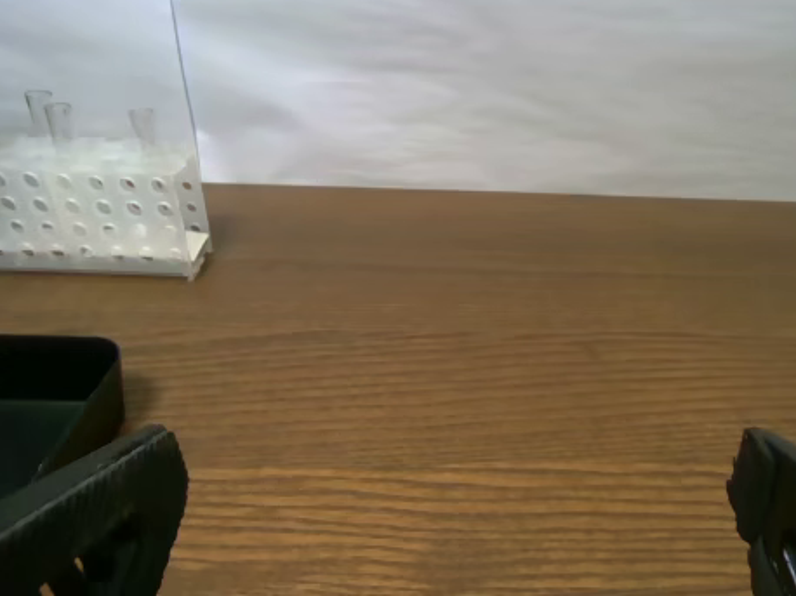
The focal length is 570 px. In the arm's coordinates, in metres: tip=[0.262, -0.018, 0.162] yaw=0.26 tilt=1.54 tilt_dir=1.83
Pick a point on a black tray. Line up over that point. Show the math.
Black tray: at (13, 397)
Where the gripper would land: below the picture
Error right in the picture ≈ -0.252 m
Error up in the picture ≈ 0.180 m
Picture right, in the arm's axes = (cos(yaw), sin(yaw)) = (cos(0.26), sin(0.26)) = (0.966, 0.257)
Picture up, in the arm's axes = (-sin(yaw), cos(yaw)) = (-0.257, 0.966)
Move = error right · picture right + error up · picture up = -0.252 · (0.966, 0.257) + 0.180 · (-0.257, 0.966) = (-0.290, 0.109) m
New position = tip + move = (0.262, -0.018) + (-0.290, 0.109) = (-0.028, 0.091) m
Length of the move = √((-0.290)² + 0.109²) = 0.310 m
Lined up before the move (within 0.02 m)? 0.310 ≥ 0.02, so no
